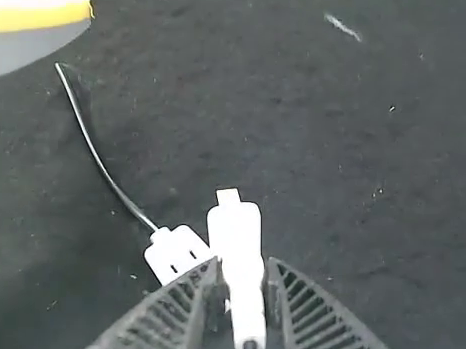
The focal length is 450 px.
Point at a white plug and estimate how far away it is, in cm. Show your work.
Position in the image: (232, 220)
Edges: (231, 189), (243, 345)
Size in pixels = √((243 − 231)² + (345 − 189)²) = 156 px
Actual size ≈ 4.6 cm
Depth = focal length × actual size / size in pixels = 450 × 4.6 / 156 = 13.3 cm
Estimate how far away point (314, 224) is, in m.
0.26
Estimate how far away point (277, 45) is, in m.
0.30
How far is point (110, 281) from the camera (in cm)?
23.9
